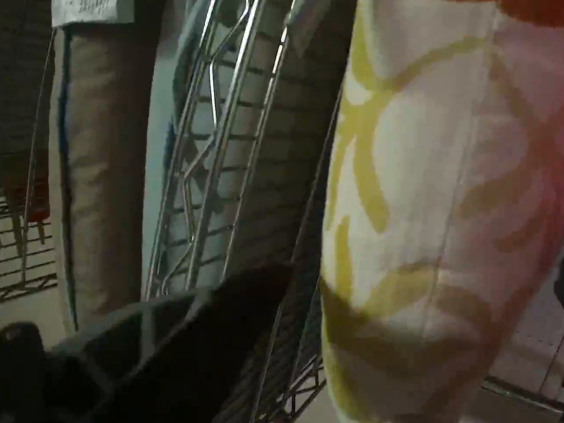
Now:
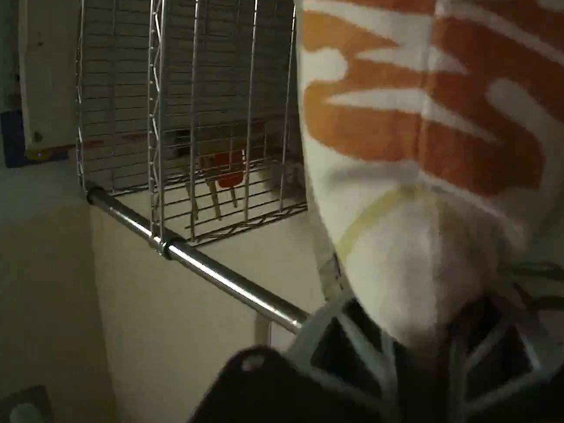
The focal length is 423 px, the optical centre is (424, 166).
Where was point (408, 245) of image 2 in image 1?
moved
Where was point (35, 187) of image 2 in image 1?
out of view
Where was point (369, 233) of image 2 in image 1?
moved
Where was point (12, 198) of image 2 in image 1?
out of view
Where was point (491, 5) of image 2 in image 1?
moved
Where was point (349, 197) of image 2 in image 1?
moved
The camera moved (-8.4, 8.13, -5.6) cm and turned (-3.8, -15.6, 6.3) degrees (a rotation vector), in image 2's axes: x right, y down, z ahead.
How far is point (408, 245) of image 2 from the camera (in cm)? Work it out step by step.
Match in image 1: it moved, so can't triangulate
Depth by eye ~ 8.8 cm
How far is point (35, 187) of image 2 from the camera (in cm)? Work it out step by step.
Match in image 1: out of view, so can't triangulate
Depth by eye ~ 59.8 cm
